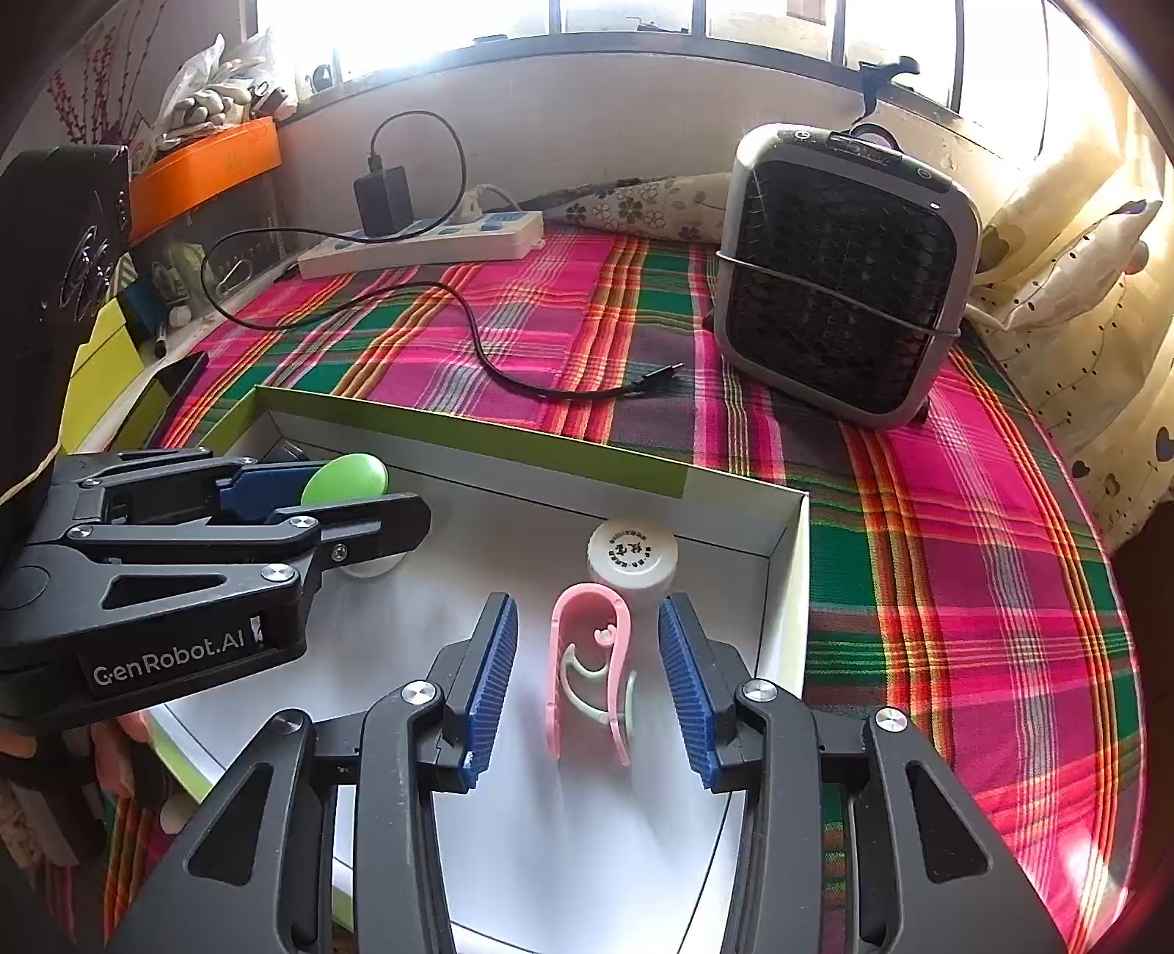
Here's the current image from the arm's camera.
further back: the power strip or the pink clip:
The power strip.
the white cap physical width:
1.1 inches.
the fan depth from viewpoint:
6.0 inches.
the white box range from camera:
4.3 inches.
